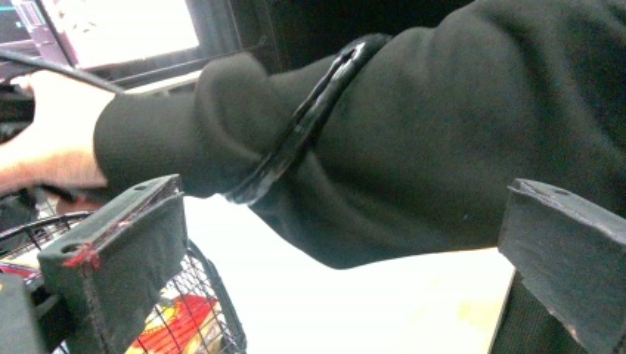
[request] Which is closer to the camera if you compare the point at column 542, row 264 and the point at column 68, row 148?
a. the point at column 68, row 148 b. the point at column 542, row 264
[reply] b. the point at column 542, row 264
[request] Tell me the distance between the camera and the point at column 21, row 126.
a. 0.19 meters b. 0.29 meters
[reply] a. 0.19 meters
[request] What's the distance to the point at column 47, row 84 from the camera position?
a. 0.20 meters b. 0.36 meters
[reply] a. 0.20 meters
[request] How far is the point at column 527, row 252 from where the picture was taken?
a. 0.04 meters b. 0.02 meters c. 0.01 meters d. 0.08 meters
[reply] d. 0.08 meters
